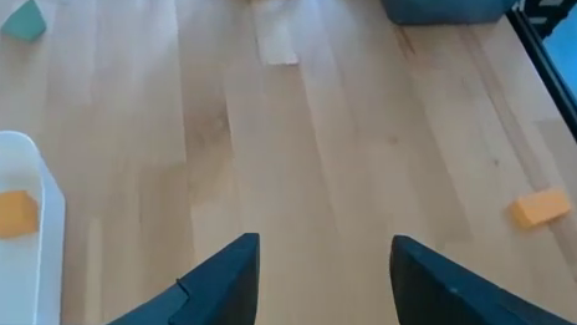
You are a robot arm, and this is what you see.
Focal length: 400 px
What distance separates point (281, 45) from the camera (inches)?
20.5 in
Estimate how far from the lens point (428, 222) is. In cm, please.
42.0 cm
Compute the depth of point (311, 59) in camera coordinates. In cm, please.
51.5 cm
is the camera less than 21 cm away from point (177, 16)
Nope
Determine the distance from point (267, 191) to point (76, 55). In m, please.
0.281 m
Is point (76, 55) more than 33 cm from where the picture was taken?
Yep
